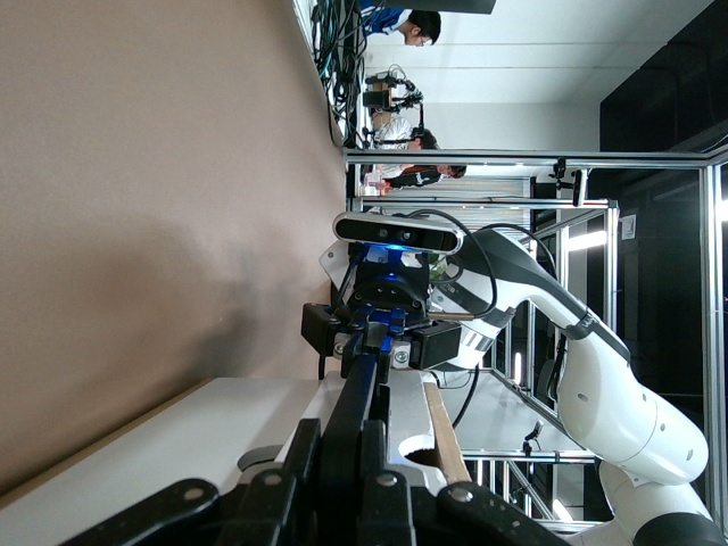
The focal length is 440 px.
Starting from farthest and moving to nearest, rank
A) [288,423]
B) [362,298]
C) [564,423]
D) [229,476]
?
[564,423]
[362,298]
[288,423]
[229,476]

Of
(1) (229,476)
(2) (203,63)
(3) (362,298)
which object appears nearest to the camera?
(1) (229,476)

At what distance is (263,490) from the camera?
0.366 feet

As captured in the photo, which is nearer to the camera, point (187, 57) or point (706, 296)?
point (187, 57)

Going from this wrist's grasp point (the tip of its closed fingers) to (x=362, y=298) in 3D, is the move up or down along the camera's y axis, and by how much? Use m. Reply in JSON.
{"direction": "up", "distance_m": 0.046}

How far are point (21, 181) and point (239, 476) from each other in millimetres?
174

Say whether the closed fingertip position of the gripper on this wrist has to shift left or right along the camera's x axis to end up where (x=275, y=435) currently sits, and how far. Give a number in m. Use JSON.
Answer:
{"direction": "left", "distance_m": 0.046}

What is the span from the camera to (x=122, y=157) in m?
0.275

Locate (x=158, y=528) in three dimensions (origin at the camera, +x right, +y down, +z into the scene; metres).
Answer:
(-0.046, 0.055, 0.096)

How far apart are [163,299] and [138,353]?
1.82 inches

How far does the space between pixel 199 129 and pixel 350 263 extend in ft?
0.578

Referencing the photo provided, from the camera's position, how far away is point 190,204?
1.206 ft

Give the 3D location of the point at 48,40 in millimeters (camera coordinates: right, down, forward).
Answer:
(-157, -117, 216)

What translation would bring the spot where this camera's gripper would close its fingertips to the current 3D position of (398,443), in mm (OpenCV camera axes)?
(27, 28, 75)

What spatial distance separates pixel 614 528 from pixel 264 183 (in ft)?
2.154

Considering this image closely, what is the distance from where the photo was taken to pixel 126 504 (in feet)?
0.640

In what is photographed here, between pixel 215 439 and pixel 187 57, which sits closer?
pixel 215 439

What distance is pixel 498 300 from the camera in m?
0.564

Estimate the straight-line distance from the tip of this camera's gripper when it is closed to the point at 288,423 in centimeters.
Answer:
13.8

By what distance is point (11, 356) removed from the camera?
198 millimetres

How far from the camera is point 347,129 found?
4.624 feet

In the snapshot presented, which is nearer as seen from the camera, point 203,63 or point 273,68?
point 203,63

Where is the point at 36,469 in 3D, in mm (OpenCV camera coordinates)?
(-162, 94, 214)

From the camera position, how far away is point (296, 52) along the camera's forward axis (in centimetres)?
73.0

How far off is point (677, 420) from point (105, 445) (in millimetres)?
635

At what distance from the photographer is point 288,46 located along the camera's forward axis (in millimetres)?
678

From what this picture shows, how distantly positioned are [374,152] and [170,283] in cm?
115.4
